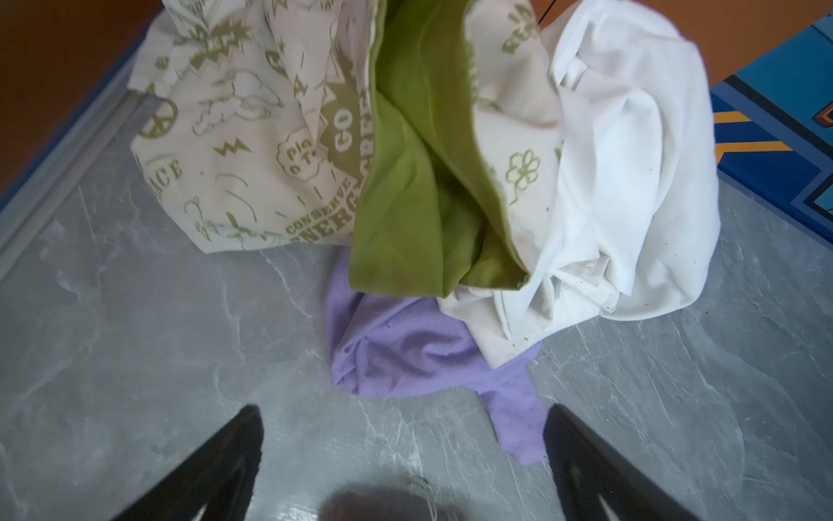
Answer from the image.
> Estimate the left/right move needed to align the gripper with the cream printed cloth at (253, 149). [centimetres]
The TCP must translate sideways to align with the cream printed cloth at (253, 149), by 9.4 centimetres to the left.
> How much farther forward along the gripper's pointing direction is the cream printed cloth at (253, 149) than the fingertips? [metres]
To be level with the cream printed cloth at (253, 149), the gripper must still advance 0.130 metres.
